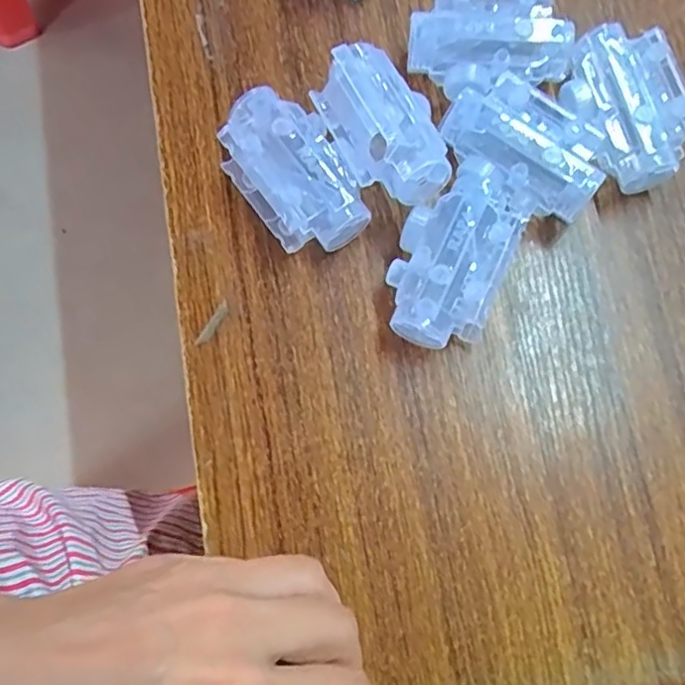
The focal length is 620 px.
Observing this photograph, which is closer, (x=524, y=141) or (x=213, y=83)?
(x=524, y=141)

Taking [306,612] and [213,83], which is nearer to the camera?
[306,612]

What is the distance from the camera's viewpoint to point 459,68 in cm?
27.2

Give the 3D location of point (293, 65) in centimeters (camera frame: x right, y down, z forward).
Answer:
(-2.2, -12.8, 29.3)

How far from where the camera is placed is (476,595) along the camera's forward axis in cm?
24.2

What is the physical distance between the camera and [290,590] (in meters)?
0.203

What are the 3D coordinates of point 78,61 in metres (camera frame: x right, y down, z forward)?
(-0.437, -0.466, 1.069)

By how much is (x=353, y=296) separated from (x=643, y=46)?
16.1 centimetres

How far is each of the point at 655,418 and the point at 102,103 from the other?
42.30 inches

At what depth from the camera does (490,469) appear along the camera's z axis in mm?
253

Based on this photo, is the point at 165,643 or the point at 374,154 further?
the point at 374,154

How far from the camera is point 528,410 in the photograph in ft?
0.848

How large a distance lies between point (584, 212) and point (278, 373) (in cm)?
15.3

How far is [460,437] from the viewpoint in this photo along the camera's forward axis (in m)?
0.256

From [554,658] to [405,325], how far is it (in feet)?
0.470

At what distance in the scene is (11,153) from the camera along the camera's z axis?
1174 millimetres

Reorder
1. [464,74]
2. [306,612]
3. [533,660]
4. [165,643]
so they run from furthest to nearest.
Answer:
[464,74]
[533,660]
[306,612]
[165,643]

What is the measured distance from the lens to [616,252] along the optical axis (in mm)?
273

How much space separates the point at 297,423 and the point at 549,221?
143mm

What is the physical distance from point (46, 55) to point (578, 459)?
112.8cm

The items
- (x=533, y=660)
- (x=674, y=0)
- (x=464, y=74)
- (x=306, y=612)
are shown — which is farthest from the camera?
(x=674, y=0)

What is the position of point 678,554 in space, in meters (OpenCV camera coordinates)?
(0.136, 0.086, 0.244)

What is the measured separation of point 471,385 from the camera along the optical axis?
26.0cm
